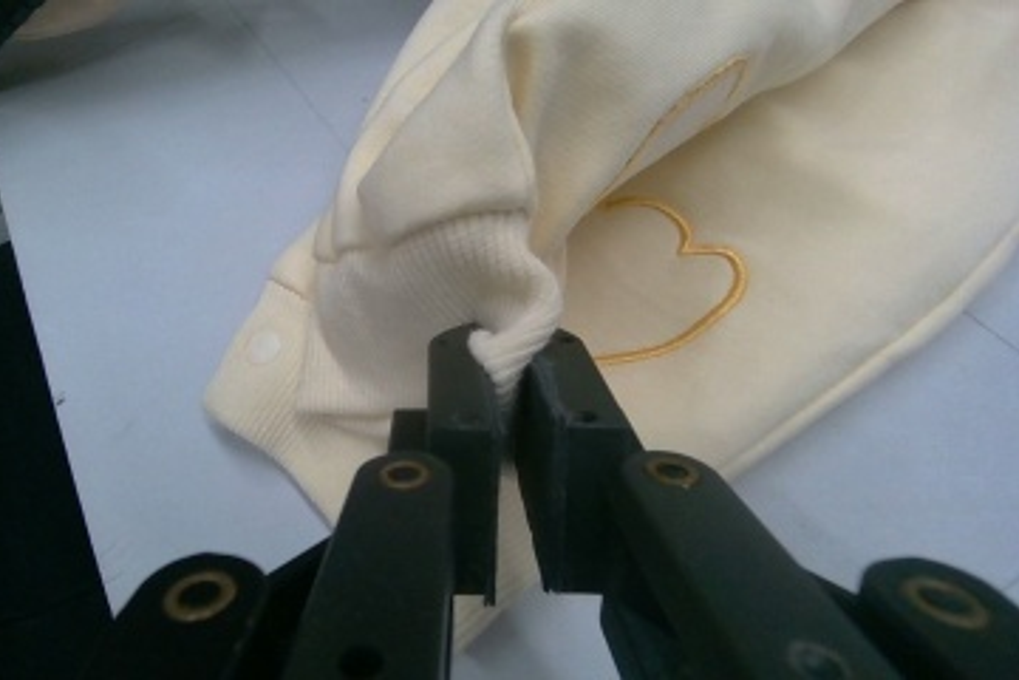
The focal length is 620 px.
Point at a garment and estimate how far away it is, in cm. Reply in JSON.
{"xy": [745, 332], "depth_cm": 14.3}
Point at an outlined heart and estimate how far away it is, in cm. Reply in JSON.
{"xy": [692, 247], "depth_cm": 15.2}
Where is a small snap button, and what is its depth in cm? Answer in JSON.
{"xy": [261, 349], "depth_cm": 15.6}
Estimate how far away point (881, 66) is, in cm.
17.6
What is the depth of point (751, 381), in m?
0.139
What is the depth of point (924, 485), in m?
0.128
